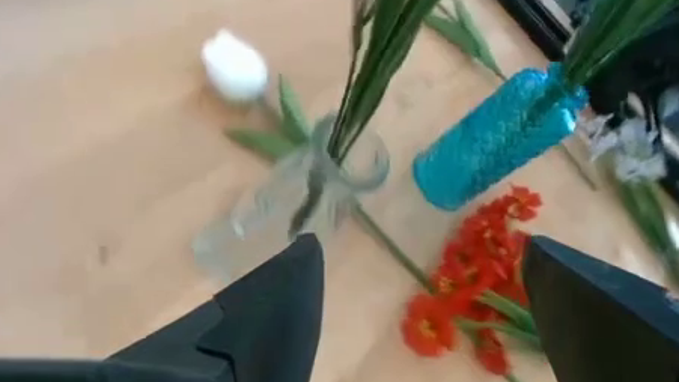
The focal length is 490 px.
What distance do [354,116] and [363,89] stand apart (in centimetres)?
1.2

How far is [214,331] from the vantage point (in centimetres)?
6.6

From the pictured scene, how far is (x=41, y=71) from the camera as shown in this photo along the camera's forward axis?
265 mm

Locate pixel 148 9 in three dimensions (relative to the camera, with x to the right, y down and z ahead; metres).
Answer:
(-0.121, -0.116, 0.319)

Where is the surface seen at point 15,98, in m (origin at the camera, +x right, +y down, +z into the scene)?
(-0.159, -0.046, 0.252)

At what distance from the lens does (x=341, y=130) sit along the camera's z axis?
0.649ft

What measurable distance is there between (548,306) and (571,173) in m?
0.468

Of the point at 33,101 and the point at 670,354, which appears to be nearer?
the point at 670,354

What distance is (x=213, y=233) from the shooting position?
27.0 centimetres

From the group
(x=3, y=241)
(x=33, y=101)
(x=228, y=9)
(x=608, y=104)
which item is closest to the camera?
(x=3, y=241)

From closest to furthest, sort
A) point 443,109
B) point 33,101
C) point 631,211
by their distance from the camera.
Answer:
point 33,101 < point 443,109 < point 631,211

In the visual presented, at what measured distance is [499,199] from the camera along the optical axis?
0.404 meters

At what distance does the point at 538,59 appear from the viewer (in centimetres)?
59.6

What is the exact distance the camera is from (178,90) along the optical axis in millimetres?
303

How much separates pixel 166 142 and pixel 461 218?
0.223 meters

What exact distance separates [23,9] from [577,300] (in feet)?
1.020

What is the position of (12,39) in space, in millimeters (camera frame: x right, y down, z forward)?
(-169, -79, 265)

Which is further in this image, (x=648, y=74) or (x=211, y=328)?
(x=648, y=74)

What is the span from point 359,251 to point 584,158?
0.352m

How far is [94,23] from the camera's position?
0.294m

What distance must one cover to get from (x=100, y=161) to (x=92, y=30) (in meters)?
0.087

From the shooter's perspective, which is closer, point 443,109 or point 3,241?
point 3,241

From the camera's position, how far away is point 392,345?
29.8 cm
